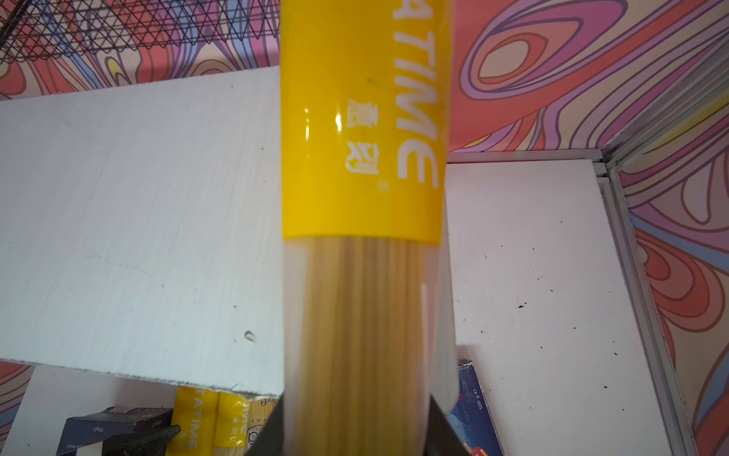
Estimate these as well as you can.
Operator: Which sits further from the lens, the spot at <173, 131> or the spot at <493, 117>?
Robot: The spot at <493, 117>
Operator: Which sits further from the lens, the spot at <491, 147> or the spot at <270, 227>?
Robot: The spot at <491, 147>
Operator: Which sits further from the lens, the spot at <617, 177> or the spot at <201, 280>?
Robot: The spot at <617, 177>
